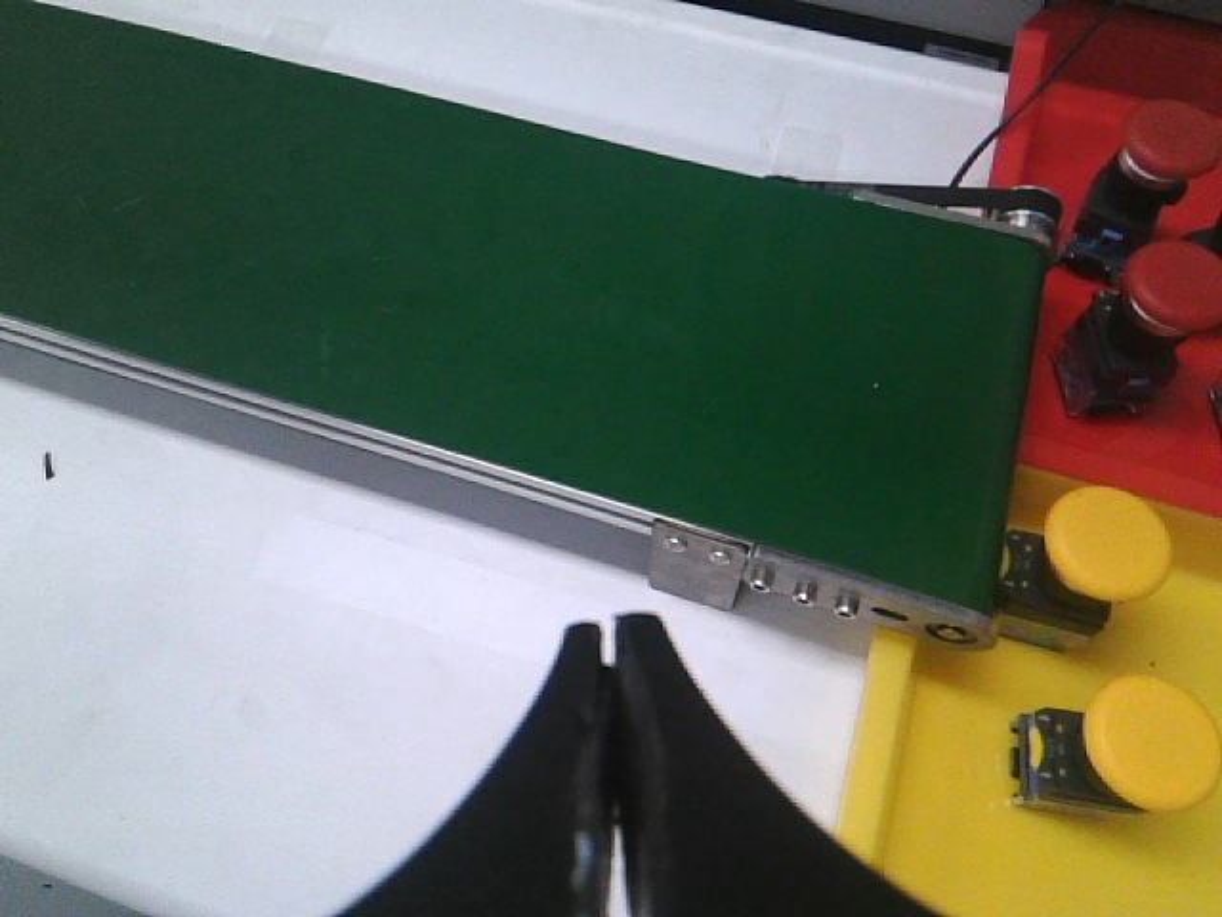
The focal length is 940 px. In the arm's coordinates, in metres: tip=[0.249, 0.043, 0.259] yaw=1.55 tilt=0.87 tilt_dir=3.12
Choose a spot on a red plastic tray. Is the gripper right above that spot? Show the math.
Red plastic tray: at (1159, 453)
Where the gripper would land: (628, 871)
Offset right in the picture: about 0.222 m
Offset up in the picture: about 0.153 m
Picture right, in the arm's axes = (cos(yaw), sin(yaw)) = (cos(1.55), sin(1.55)) = (0.021, 1.000)
Picture up, in the arm's axes = (-sin(yaw), cos(yaw)) = (-1.000, 0.021)
Move = offset right * picture right + offset up * picture up = 0.222 * (0.021, 1.000) + 0.153 * (-1.000, 0.021) = (-0.148, 0.225) m
New position = tip + move = (0.249, 0.043) + (-0.148, 0.225) = (0.101, 0.268) m
Distance to move = sqrt((-0.148)^2 + 0.225^2) = 0.269 m
Lined up (within 0.02 m)? 0.269 >= 0.02, so no
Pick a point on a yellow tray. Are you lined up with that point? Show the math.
Yellow tray: at (930, 816)
Where the gripper would land: (628, 871)
Offset right in the picture: about 0.106 m
Offset up in the picture: about 0.016 m
Picture right, in the arm's axes = (cos(yaw), sin(yaw)) = (cos(1.55), sin(1.55)) = (0.021, 1.000)
Picture up, in the arm's axes = (-sin(yaw), cos(yaw)) = (-1.000, 0.021)
Move = offset right * picture right + offset up * picture up = 0.106 * (0.021, 1.000) + 0.016 * (-1.000, 0.021) = (-0.014, 0.106) m
New position = tip + move = (0.249, 0.043) + (-0.014, 0.106) = (0.235, 0.149) m
Distance to move = sqrt((-0.014)^2 + 0.106^2) = 0.107 m
Lined up (within 0.02 m)? 0.107 >= 0.02, so no
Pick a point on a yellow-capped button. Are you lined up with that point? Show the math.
Yellow-capped button: at (1152, 736)
Where the gripper would land: (628, 871)
Offset right in the picture: about 0.149 m
Offset up in the picture: about 0.026 m
Picture right, in the arm's axes = (cos(yaw), sin(yaw)) = (cos(1.55), sin(1.55)) = (0.021, 1.000)
Picture up, in the arm's axes = (-sin(yaw), cos(yaw)) = (-1.000, 0.021)
Move = offset right * picture right + offset up * picture up = 0.149 * (0.021, 1.000) + 0.026 * (-1.000, 0.021) = (-0.023, 0.150) m
New position = tip + move = (0.249, 0.043) + (-0.023, 0.150) = (0.226, 0.193) m
Distance to move = sqrt((-0.023)^2 + 0.150^2) = 0.152 m
Lined up (within 0.02 m)? 0.152 >= 0.02, so no
